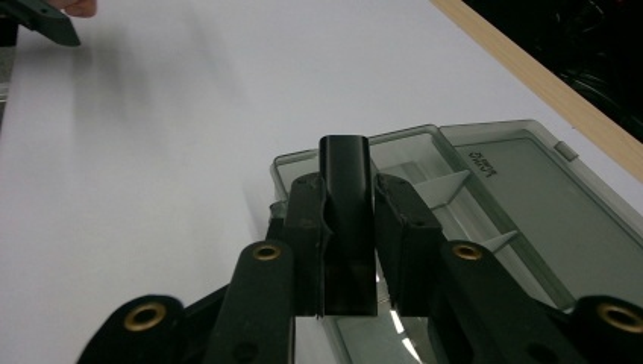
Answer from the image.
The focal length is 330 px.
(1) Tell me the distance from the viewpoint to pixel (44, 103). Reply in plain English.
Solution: The depth of pixel (44, 103) is 27.4 cm.
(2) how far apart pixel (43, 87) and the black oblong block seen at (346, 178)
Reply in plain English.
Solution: Measured point to point, pixel (43, 87) and the black oblong block seen at (346, 178) are 32.6 cm apart.
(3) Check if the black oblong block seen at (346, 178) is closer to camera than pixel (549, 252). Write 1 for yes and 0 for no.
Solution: 1
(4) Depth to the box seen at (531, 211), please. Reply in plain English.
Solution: Looking through the camera, the box seen at (531, 211) is about 25.7 cm away.
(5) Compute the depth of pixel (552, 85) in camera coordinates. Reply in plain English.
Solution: The estimated depth of pixel (552, 85) from the camera is 40.1 cm.
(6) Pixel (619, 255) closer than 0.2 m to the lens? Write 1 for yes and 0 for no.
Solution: 0
